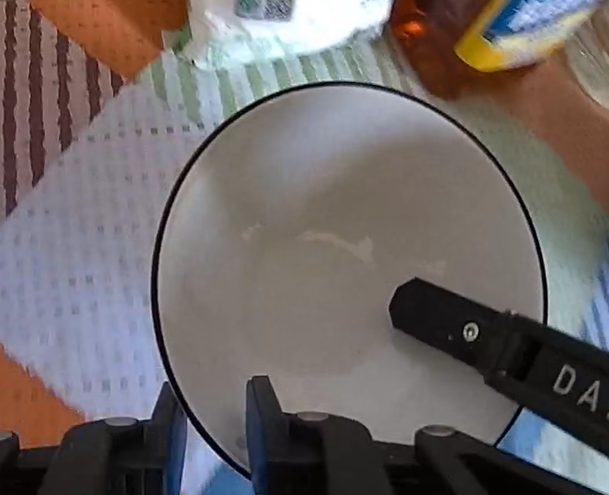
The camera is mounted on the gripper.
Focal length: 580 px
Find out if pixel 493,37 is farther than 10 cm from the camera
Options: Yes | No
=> Yes
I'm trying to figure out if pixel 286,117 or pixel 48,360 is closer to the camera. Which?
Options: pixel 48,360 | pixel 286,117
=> pixel 286,117
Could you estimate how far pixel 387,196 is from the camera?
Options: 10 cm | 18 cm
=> 18 cm
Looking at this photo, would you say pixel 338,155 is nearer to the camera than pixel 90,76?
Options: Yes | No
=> Yes
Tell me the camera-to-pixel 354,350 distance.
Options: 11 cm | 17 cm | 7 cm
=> 17 cm
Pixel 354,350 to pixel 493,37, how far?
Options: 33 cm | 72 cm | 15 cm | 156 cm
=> 15 cm
